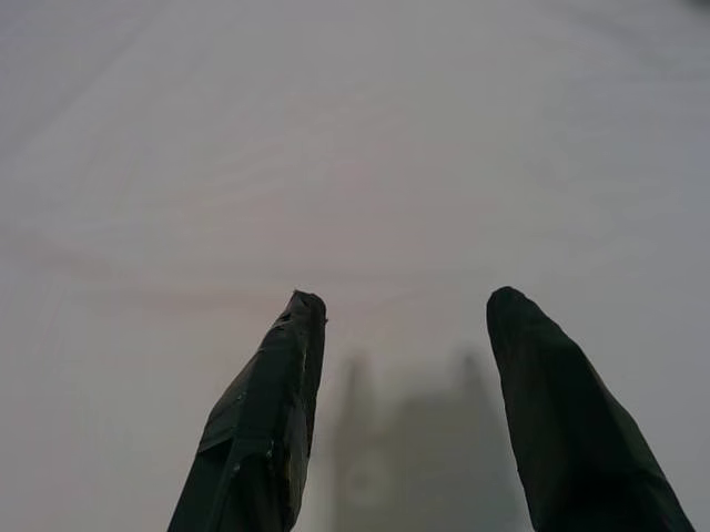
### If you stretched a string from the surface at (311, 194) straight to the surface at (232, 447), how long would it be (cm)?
20.2

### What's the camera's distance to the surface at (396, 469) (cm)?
17.2

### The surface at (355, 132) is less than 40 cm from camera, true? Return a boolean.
true

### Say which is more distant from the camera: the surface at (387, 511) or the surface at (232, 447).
surface at (387, 511)

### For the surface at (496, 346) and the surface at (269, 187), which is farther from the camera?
surface at (269, 187)

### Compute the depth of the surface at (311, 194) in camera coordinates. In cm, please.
25.4

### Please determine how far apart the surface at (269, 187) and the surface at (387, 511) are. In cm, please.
17.9

